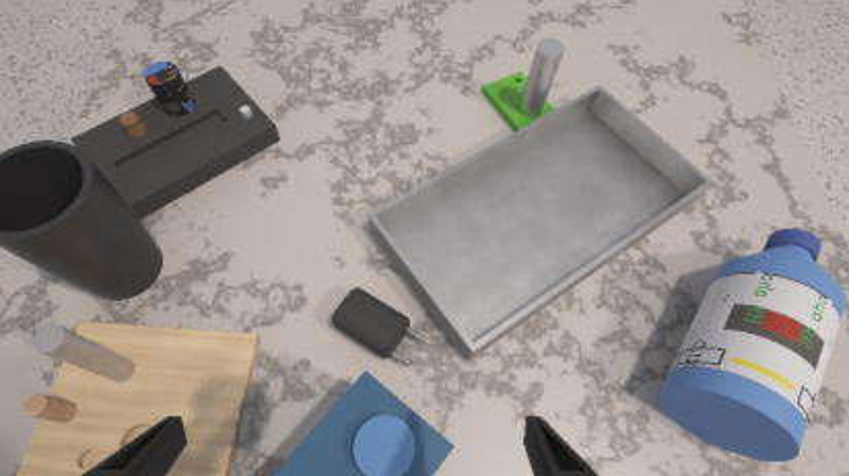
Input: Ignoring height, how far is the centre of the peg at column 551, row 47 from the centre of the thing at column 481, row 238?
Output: approximately 10.8 centimeters
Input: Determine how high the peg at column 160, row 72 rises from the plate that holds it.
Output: approximately 3.2 centimeters
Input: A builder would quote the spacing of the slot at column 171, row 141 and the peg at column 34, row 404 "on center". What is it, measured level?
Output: approximately 21.0 centimeters
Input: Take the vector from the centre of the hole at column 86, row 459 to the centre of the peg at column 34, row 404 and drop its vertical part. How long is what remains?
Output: approximately 3.4 centimeters
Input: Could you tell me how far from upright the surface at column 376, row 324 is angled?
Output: approximately 88°
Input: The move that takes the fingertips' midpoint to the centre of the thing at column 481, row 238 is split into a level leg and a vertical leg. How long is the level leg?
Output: approximately 22.0 centimeters
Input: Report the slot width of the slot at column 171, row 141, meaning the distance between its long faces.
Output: approximately 1.8 centimeters
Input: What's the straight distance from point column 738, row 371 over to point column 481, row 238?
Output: approximately 18.1 centimeters
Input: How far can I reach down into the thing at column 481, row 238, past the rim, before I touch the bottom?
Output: approximately 2.2 centimeters
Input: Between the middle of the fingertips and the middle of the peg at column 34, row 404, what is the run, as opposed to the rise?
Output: approximately 19.6 centimeters
